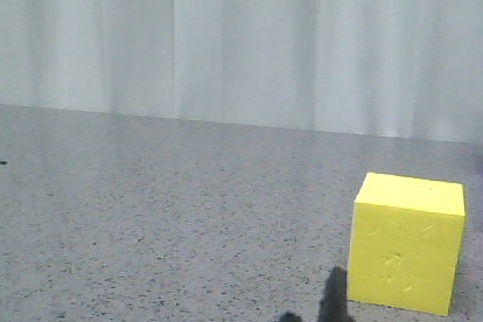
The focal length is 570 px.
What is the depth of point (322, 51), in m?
0.725
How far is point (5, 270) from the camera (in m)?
0.341
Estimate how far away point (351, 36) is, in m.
0.716
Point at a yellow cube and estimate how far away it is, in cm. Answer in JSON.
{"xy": [408, 219], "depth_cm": 31.0}
